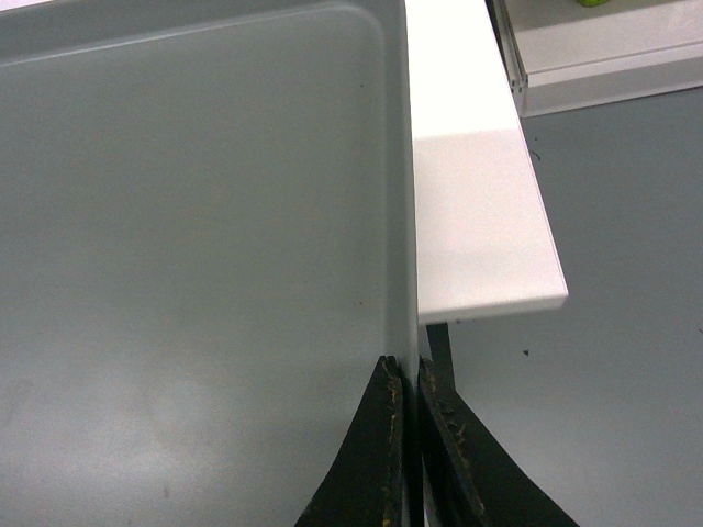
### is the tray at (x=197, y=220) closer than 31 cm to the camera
yes

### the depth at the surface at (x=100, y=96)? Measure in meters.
0.178 m

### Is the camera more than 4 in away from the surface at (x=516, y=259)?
yes

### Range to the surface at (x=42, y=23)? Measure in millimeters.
182 mm

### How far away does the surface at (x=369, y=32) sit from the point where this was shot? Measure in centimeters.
16.9 cm

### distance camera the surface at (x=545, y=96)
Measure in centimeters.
103.0 cm

